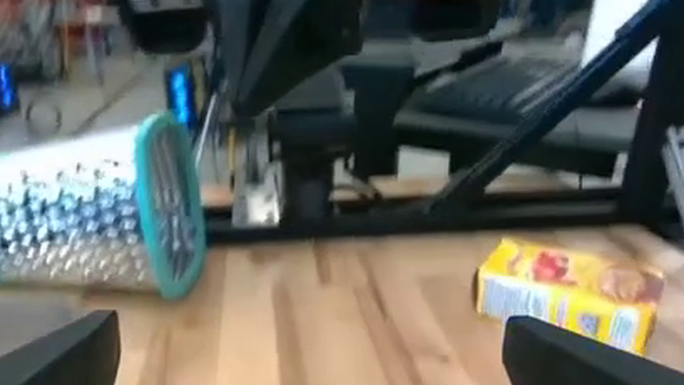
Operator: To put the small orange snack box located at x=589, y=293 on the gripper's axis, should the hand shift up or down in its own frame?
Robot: down
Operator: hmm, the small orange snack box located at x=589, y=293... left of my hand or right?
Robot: right
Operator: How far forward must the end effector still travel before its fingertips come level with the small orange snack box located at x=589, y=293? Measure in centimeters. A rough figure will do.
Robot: 26
